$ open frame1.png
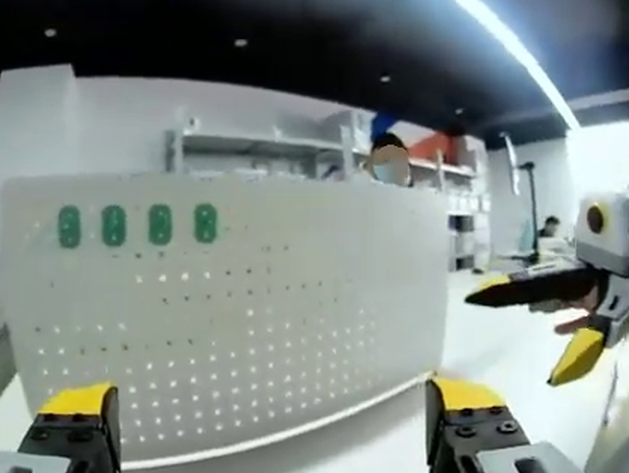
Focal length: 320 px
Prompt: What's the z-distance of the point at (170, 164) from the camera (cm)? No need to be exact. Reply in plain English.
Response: By my estimate, the point at (170, 164) is 254 centimetres from the camera.

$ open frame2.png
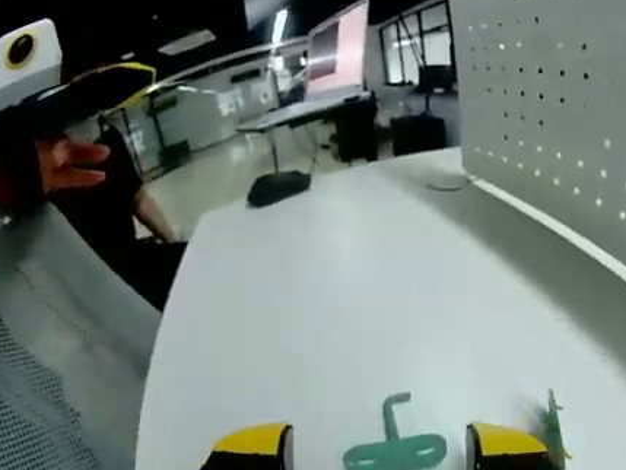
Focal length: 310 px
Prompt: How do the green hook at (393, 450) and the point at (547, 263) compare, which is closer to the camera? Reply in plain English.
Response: Of the two, the green hook at (393, 450) and the point at (547, 263), the one nearest the camera is the green hook at (393, 450).

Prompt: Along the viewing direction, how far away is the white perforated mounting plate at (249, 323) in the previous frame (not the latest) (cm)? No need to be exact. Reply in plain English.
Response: The distance from the camera to the white perforated mounting plate at (249, 323) in the previous frame (not the latest) is 38 centimetres.

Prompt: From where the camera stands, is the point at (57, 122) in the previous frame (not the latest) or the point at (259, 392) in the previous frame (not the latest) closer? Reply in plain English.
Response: Between the point at (57, 122) in the previous frame (not the latest) and the point at (259, 392) in the previous frame (not the latest), the one that comes first in depth is the point at (259, 392) in the previous frame (not the latest).

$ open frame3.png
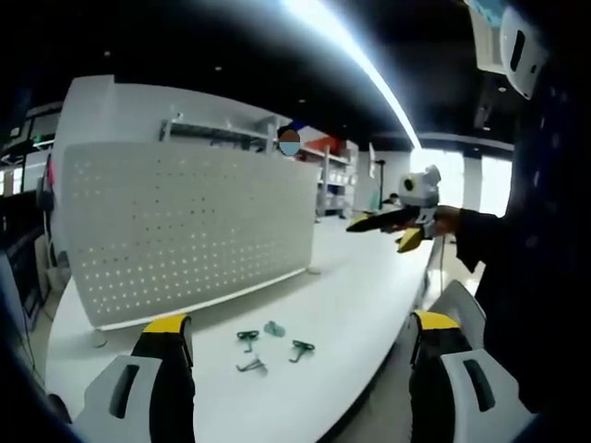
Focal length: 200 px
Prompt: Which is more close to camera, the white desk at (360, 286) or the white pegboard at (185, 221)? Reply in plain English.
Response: Of the white desk at (360, 286) and the white pegboard at (185, 221), the one in front from the camera's view is the white pegboard.

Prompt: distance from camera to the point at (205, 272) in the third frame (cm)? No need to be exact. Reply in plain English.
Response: The point at (205, 272) in the third frame is at a depth of 41 centimetres.

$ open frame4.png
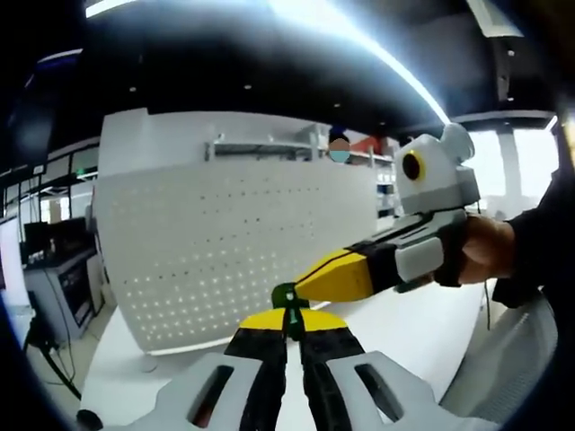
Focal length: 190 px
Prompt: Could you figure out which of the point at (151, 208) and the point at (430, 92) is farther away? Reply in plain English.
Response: Of the point at (151, 208) and the point at (430, 92), the camera is farther from the point at (430, 92).

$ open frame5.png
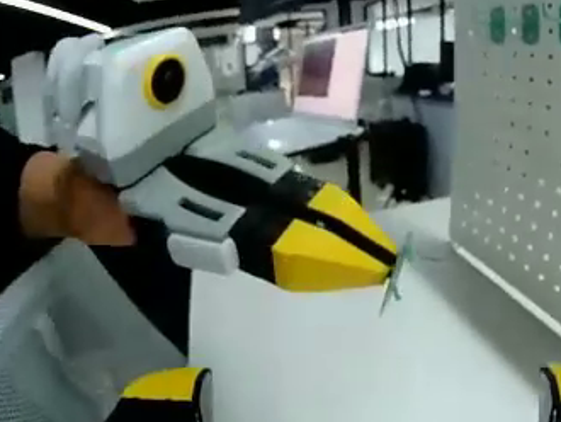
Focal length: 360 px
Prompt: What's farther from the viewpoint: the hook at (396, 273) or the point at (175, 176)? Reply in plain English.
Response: Of the hook at (396, 273) and the point at (175, 176), the more distant from the viewpoint is the point at (175, 176).

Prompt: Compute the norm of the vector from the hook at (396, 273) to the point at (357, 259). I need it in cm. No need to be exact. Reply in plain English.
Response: Measured in 3D, the distance from the hook at (396, 273) to the point at (357, 259) is 2 centimetres.

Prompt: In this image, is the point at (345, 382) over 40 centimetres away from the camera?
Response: No.

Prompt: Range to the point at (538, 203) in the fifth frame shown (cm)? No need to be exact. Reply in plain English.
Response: The point at (538, 203) in the fifth frame shown has a depth from the camera of 30 centimetres.

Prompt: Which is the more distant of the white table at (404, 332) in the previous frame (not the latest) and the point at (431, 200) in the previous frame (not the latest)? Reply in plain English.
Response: Of the two, the white table at (404, 332) in the previous frame (not the latest) and the point at (431, 200) in the previous frame (not the latest), the farther is the white table at (404, 332) in the previous frame (not the latest).

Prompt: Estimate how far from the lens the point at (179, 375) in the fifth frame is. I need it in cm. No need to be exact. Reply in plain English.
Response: Seen from the camera, the point at (179, 375) in the fifth frame lies at a depth of 10 centimetres.

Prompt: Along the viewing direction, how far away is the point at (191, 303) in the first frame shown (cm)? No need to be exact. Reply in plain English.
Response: The camera sees the point at (191, 303) in the first frame shown at a depth of 34 centimetres.

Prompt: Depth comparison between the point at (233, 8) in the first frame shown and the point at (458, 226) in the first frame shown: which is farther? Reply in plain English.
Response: As for the point at (233, 8) in the first frame shown and the point at (458, 226) in the first frame shown, the farther away is the point at (458, 226) in the first frame shown.

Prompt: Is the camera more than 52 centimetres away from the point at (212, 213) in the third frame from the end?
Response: No.

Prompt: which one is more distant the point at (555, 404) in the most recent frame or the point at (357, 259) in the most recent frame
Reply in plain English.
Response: From the camera's viewpoint, the farther of the point at (555, 404) in the most recent frame and the point at (357, 259) in the most recent frame is the point at (357, 259) in the most recent frame.

